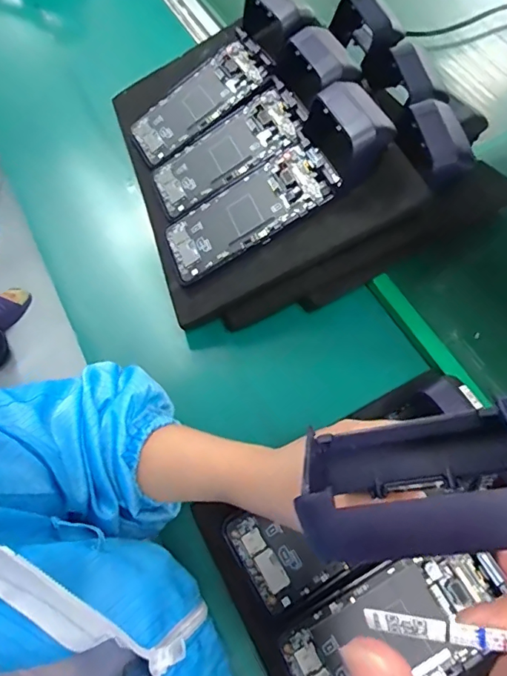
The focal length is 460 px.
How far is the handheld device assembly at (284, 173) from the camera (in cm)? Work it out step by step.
Endpoints: (166, 241), (378, 107)
Physical size ≈ 23.0 cm
Size in pixels = √((378 - 166)² + (241 - 107)²) = 251 px
Distance = focal length × physical size / size in pixels = 460 × 23.0 / 251 = 42.2 cm
